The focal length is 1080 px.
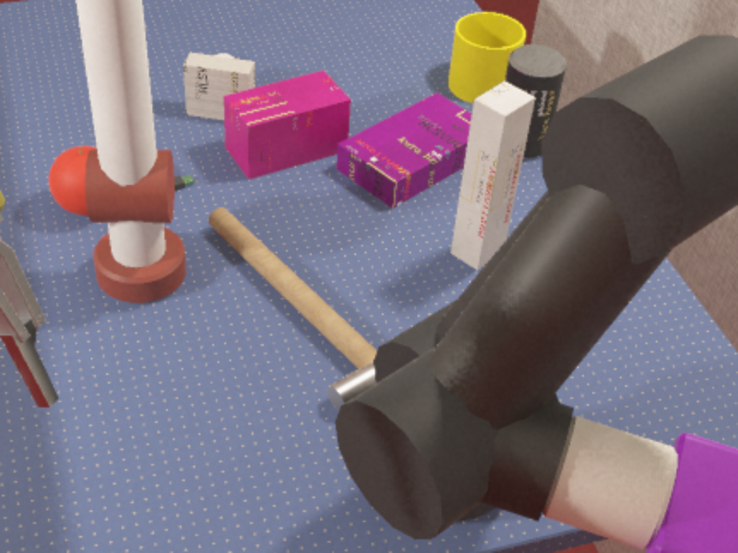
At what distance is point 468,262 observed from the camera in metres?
1.16

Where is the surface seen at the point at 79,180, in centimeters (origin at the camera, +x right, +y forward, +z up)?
(-30.6, 113.5, 10.1)

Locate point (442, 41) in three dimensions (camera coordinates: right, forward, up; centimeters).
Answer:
(10.1, 149.4, 32.2)

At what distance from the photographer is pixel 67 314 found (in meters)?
1.07

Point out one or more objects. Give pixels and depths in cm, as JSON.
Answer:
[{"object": "mug", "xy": [482, 62], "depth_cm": 134.7}, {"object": "box", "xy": [214, 83], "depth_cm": 129.4}]

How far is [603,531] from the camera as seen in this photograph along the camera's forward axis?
0.65 m

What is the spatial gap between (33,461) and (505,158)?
1.738 feet

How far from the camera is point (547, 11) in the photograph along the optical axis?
178.2 cm

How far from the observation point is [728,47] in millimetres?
612

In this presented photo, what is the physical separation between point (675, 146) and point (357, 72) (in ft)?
2.99

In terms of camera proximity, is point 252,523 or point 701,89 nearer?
point 701,89

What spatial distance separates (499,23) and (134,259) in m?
0.60

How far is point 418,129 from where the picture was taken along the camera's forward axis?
127.5cm

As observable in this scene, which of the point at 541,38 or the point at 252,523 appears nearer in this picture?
the point at 252,523

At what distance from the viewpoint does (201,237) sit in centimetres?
117.1

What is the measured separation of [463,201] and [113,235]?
0.36 metres

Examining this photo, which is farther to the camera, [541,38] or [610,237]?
[541,38]

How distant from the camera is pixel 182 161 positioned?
1.27 m
